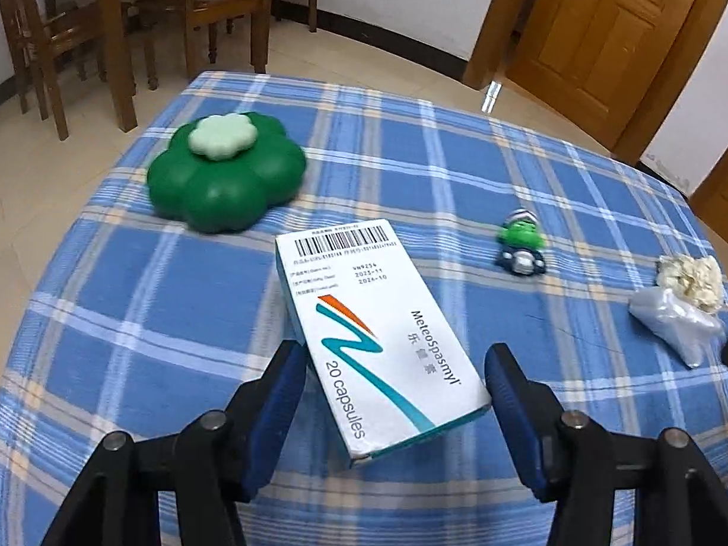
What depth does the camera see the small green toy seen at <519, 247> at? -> Roughly 20.6 cm.
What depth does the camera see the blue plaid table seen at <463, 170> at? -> Roughly 25.8 cm.
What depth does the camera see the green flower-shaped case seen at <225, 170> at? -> Roughly 17.0 cm.
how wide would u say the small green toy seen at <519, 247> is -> Something like 3.0 cm.
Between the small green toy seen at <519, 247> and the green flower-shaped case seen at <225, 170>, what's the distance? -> About 16.8 cm apart.
